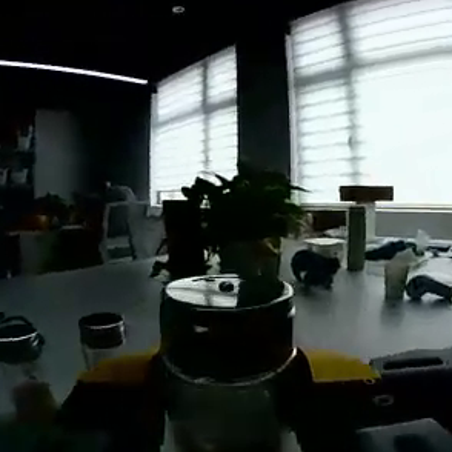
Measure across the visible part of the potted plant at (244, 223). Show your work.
Physical span ≈ 29.5 cm
Edges: (203, 241), (292, 203)
Apparent span = √((292 − 203)² + (241 − 203)²) = 97 px
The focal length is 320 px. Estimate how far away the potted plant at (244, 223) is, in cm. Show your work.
Distance = focal length × physical span / apparent span = 320 × 29.5 / 97 = 97.3 cm
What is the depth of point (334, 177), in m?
2.456
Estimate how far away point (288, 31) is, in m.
2.627
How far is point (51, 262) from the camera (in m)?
2.450
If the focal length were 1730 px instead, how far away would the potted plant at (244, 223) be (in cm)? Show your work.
Distance = focal length × physical span / apparent span = 1730 × 29.5 / 97 = 526.1 cm
